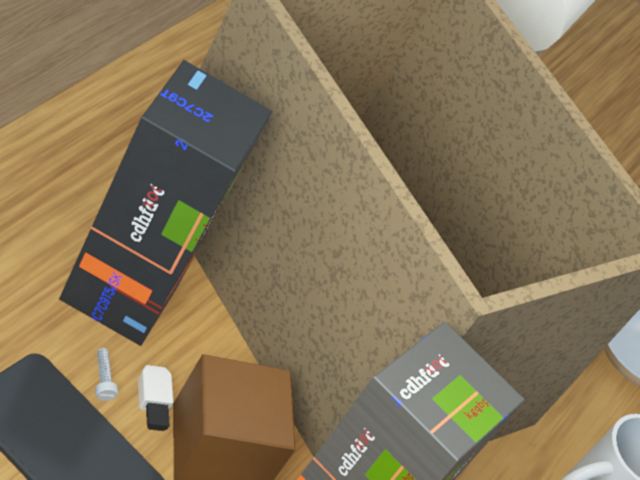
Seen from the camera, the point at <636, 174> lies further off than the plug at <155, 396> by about four hundred one millimetres.
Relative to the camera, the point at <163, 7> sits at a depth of two thousand seven hundred six millimetres.
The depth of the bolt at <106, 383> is one thousand forty-nine millimetres.
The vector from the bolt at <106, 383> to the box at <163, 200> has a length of one hundred forty millimetres.
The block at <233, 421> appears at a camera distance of one thousand nine millimetres.
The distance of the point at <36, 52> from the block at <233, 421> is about one thousand six hundred thirteen millimetres.
